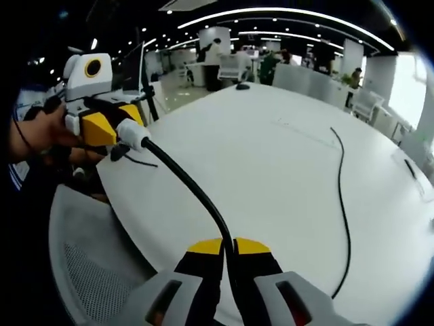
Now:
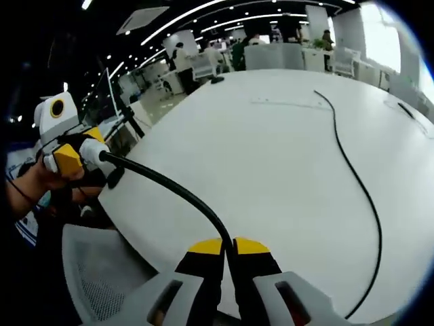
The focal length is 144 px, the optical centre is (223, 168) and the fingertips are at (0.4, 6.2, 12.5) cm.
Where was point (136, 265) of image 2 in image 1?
[119, 240]
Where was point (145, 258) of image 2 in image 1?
[132, 238]
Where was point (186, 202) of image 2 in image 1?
[193, 196]
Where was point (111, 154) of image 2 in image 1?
[150, 142]
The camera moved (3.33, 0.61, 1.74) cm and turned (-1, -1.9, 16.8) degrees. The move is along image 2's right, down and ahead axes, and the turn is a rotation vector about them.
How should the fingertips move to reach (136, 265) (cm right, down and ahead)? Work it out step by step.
Match in image 1: (119, 240)
Lens distortion: too large to triangulate
Depth ≈ 21.0 cm
Right of the camera ≈ -18.3 cm
Down from the camera ≈ 20.3 cm
From the fingertips = (right, down, depth) - fingertips = (-18.3, 20.3, 21.0) - (0.4, 6.2, 12.5) = (-18.7, 14.1, 8.5) cm
Would closing now pinch that exact spot? no
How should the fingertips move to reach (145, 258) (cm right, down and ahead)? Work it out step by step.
Match in image 1: (132, 238)
Lens distortion: too large to triangulate
Depth ≈ 21.9 cm
Right of the camera ≈ -16.0 cm
Down from the camera ≈ 18.3 cm
From the fingertips = (right, down, depth) - fingertips = (-16.0, 18.3, 21.9) - (0.4, 6.2, 12.5) = (-16.4, 12.1, 9.4) cm
Would closing now pinch that exact spot? no
